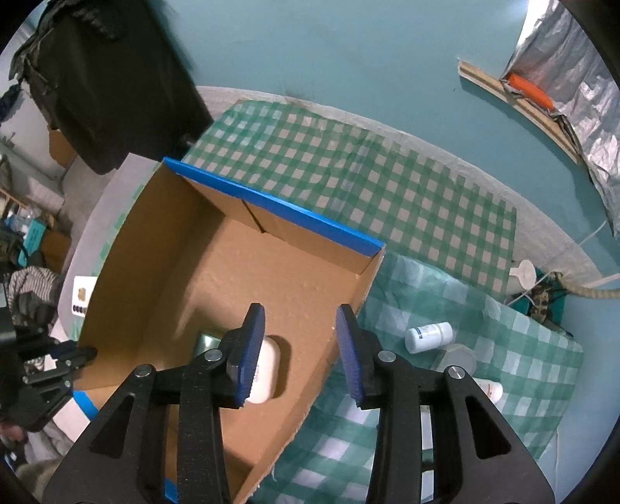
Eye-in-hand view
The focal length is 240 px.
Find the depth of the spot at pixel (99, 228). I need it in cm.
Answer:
32.6 cm
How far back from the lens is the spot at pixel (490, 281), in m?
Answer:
0.528 m
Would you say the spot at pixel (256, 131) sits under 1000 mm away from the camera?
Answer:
Yes
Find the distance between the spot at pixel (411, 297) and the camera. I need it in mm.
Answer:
244 mm
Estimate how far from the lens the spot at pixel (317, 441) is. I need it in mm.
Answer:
208 mm
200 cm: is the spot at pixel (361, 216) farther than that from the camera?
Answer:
No
